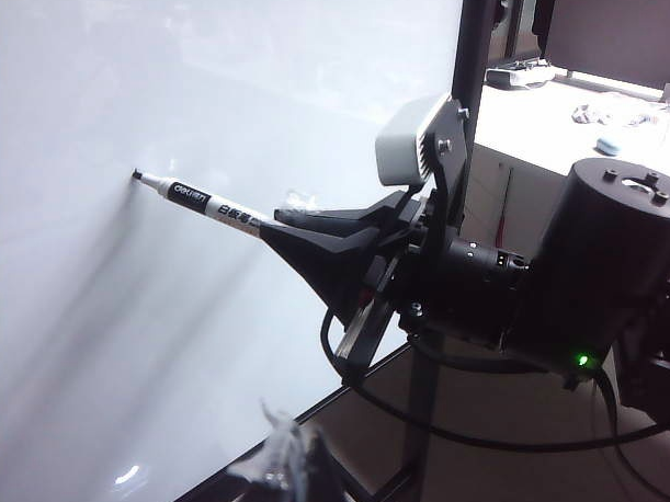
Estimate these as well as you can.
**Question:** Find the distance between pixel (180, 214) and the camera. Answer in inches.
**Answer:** 14.9 inches

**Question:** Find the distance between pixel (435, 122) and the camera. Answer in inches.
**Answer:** 9.1 inches

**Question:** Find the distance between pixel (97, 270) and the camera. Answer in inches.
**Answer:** 13.9 inches

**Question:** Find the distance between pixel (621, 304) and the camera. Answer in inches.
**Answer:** 8.8 inches

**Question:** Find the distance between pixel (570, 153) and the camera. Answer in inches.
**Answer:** 42.7 inches

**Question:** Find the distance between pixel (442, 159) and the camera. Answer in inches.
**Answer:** 9.2 inches

